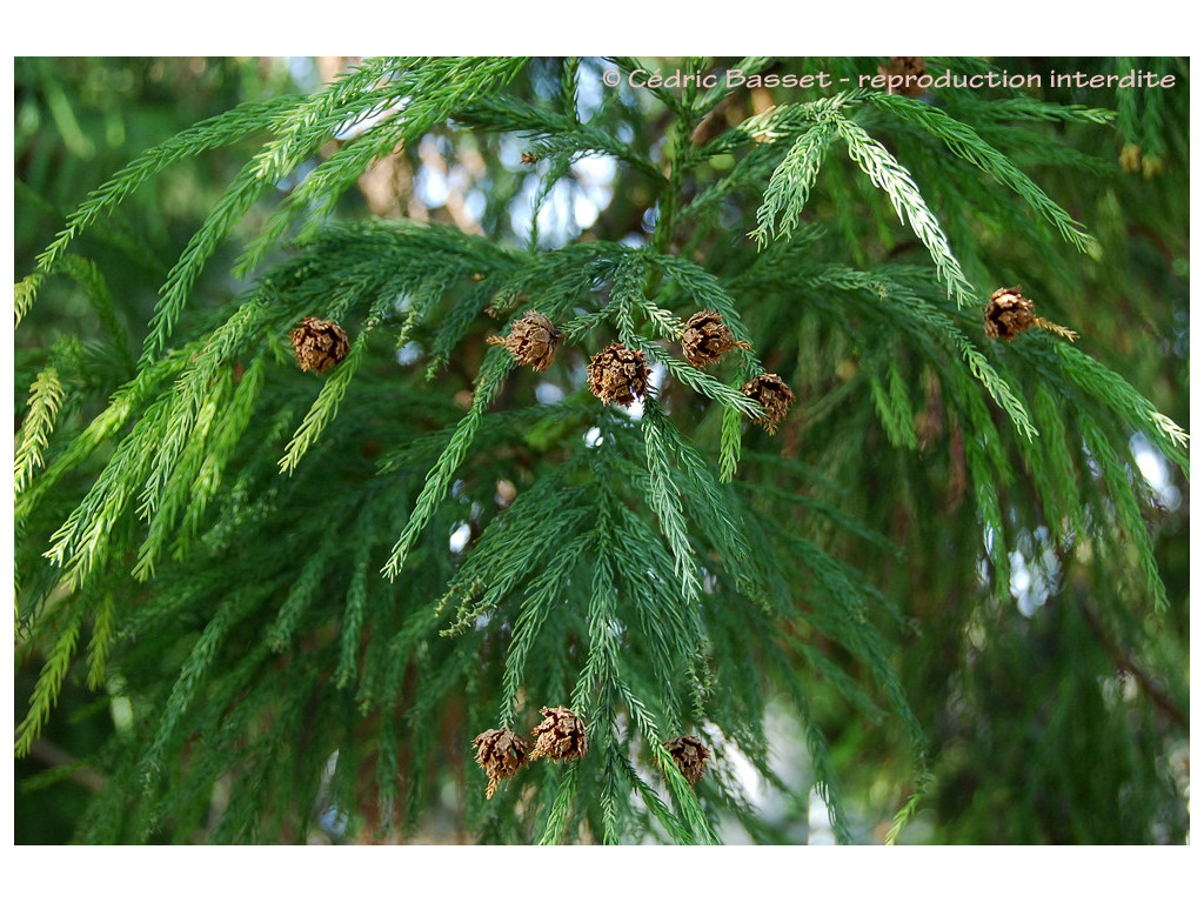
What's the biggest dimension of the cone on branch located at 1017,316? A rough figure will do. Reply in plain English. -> I'd say 3 cm.
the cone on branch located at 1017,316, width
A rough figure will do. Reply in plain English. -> I'd put it at 2 cm.
